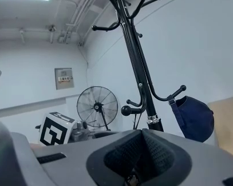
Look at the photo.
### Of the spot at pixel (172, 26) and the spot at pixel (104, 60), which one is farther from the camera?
The spot at pixel (104, 60)

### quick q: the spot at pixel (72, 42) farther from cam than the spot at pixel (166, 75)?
Yes

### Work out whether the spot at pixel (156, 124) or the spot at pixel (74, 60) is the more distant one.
The spot at pixel (74, 60)

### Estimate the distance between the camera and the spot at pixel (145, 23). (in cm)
111.4 cm

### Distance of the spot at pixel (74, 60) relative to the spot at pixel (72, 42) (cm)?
64.8 cm

